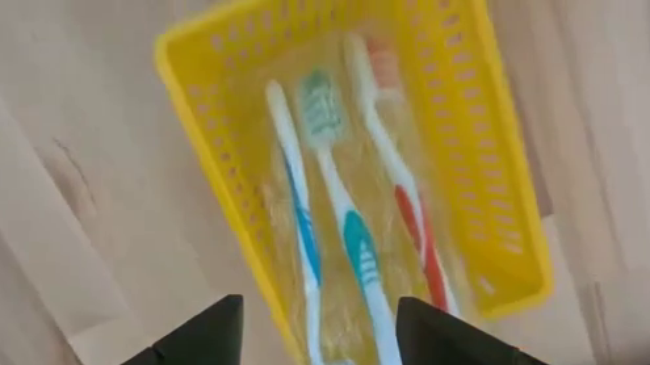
> How far should I advance the hand so its fingertips are level with the slim toothbrush at (374, 70) in metres?
0.099 m
> Relative to my gripper, is the slim toothbrush at (374, 70) on the left or the right?
right
